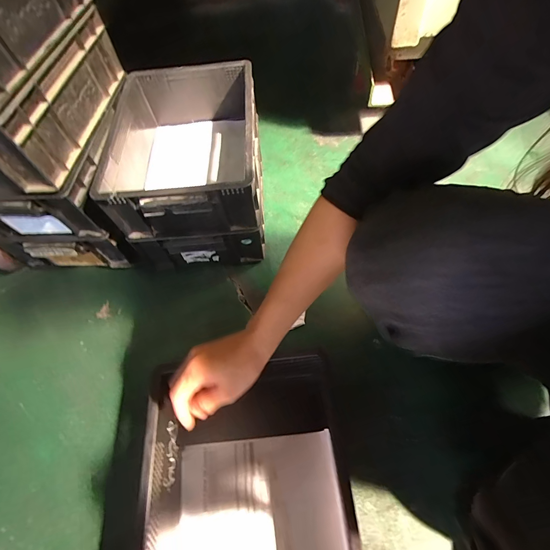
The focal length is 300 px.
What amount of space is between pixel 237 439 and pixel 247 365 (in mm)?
237

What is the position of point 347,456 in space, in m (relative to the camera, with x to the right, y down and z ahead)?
(0.108, 0.272, 0.454)

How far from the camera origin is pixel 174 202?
45.1cm

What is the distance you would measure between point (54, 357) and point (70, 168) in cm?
35.7

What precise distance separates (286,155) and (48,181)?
1.726 ft

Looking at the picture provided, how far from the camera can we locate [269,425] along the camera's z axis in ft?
1.600

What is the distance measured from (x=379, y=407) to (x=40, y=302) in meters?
0.689

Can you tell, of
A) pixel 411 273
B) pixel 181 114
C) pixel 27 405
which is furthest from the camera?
pixel 181 114

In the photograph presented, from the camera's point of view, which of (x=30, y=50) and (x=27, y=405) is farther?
(x=27, y=405)

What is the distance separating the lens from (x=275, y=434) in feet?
1.580

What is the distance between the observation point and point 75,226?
538 mm

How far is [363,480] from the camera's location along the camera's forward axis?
17.35 inches

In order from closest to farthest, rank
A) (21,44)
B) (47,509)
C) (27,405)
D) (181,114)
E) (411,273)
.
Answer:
(411,273)
(21,44)
(47,509)
(27,405)
(181,114)

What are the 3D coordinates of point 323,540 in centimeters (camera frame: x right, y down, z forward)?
(6.4, 35.0, 39.9)

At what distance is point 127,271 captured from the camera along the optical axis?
64.3cm

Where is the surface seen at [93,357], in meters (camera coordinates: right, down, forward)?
(-0.345, 0.156, 0.575)

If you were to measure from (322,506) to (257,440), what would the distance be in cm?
12.6

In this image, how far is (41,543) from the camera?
444 millimetres

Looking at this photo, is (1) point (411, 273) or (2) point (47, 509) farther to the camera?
(2) point (47, 509)

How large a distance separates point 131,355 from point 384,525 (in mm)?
468

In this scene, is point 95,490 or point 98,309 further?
point 98,309

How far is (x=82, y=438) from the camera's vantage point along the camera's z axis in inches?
19.98

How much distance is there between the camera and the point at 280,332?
32.5 centimetres
